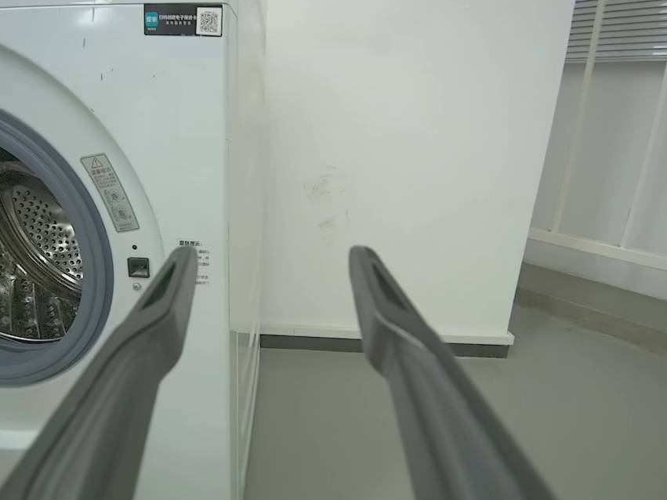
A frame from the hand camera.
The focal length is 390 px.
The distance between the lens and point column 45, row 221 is 29.5 inches.
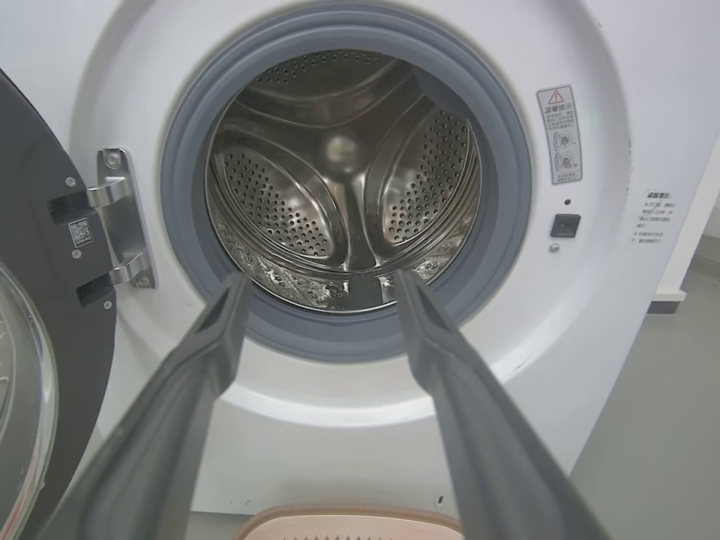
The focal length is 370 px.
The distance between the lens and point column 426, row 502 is 20.8 inches.
